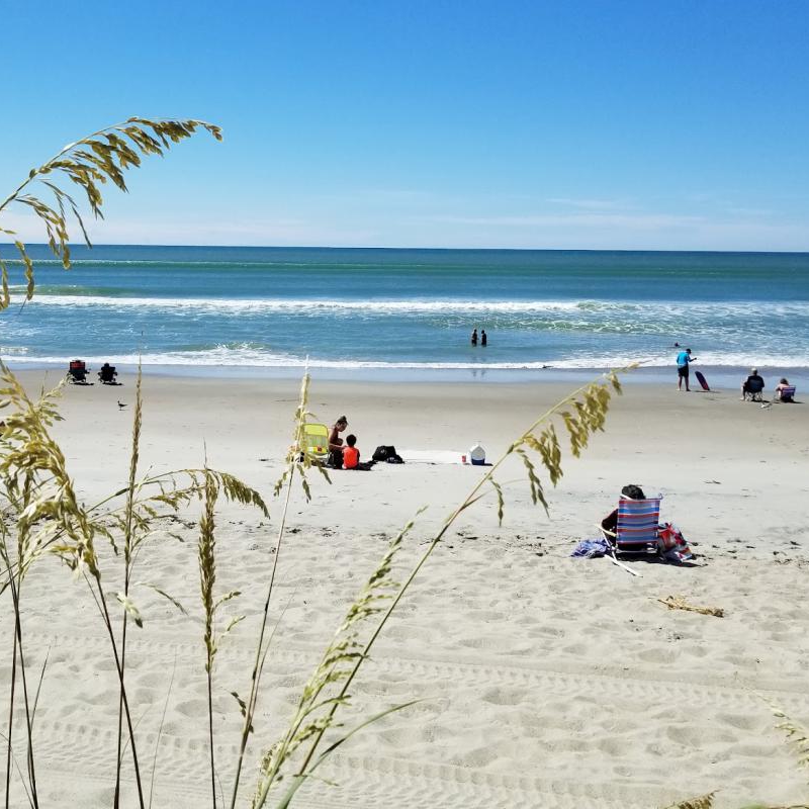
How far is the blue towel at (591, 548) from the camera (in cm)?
869.5
